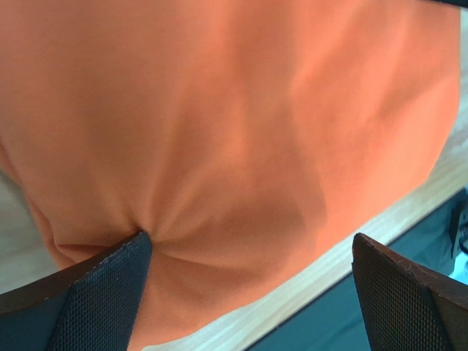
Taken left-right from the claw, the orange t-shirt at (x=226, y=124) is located 1.0 centimetres to the left.
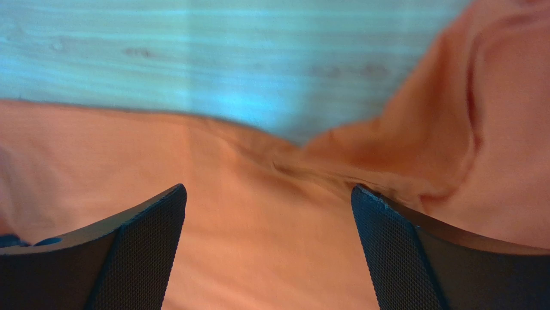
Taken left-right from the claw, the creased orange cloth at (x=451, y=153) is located 9.1 centimetres to the right.
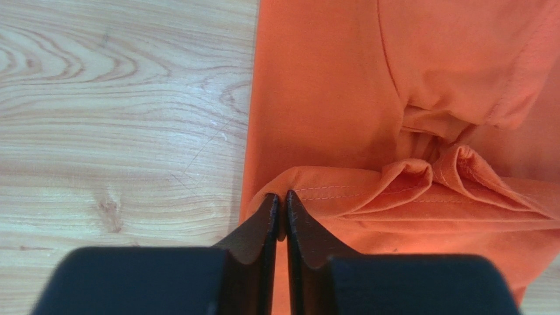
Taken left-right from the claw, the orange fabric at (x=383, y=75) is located 5.7 centimetres to the right.
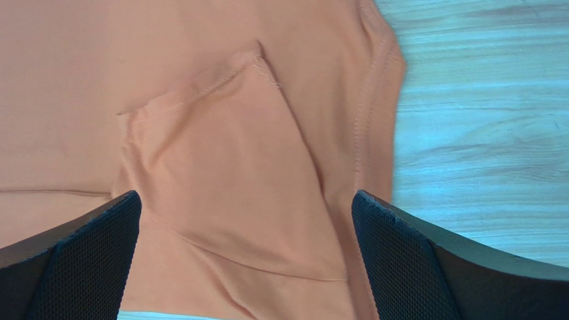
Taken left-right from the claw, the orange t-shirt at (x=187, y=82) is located 5.4 centimetres to the left.
